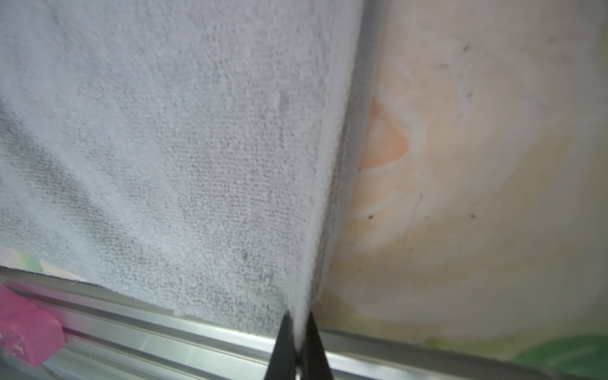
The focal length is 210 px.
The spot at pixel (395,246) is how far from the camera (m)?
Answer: 0.079 m
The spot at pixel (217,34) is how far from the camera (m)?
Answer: 0.068 m
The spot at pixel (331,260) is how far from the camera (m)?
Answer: 0.088 m
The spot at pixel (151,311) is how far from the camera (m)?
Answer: 0.140 m
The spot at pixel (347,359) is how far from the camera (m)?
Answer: 0.102 m
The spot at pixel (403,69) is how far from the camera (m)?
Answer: 0.063 m
